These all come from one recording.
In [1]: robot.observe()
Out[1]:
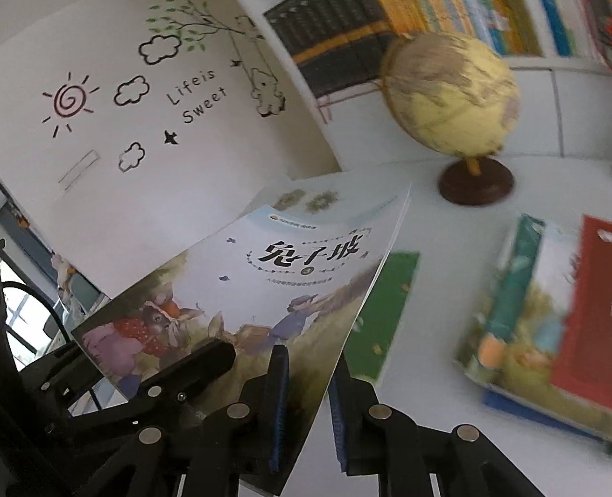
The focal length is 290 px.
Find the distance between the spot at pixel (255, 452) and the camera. Roughly 6.1 cm.
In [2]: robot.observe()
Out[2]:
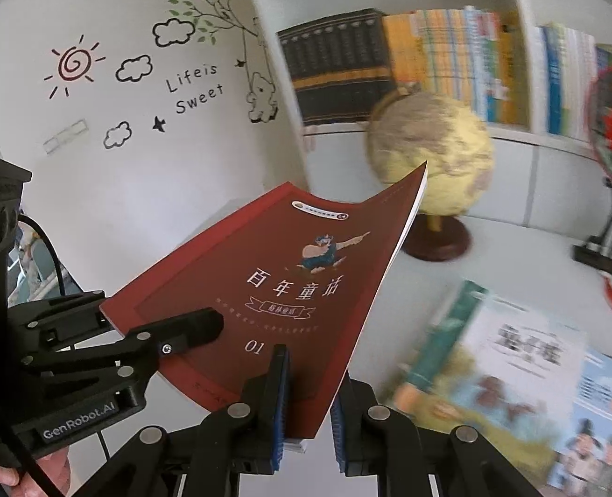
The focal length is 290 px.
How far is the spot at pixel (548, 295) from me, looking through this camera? The spot at pixel (548, 295) sits about 31.9 cm away.
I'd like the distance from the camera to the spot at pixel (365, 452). I'd say 6.1 cm.
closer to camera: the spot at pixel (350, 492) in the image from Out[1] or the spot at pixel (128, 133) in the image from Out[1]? Pretty sure it's the spot at pixel (350, 492) in the image from Out[1].
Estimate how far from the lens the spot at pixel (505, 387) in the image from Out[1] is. Maybe 17.6 cm.
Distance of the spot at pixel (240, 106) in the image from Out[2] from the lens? I'd estimate 184.7 cm.
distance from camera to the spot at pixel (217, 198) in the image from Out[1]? Somewhere near 168.9 cm.
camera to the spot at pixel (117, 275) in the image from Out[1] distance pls The depth is 121.3 cm.
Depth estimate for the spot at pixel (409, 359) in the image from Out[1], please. Roughly 27.1 cm from the viewpoint.
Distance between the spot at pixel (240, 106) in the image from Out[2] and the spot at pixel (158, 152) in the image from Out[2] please 73.4 cm
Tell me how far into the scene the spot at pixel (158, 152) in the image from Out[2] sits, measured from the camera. About 140.7 cm from the camera.
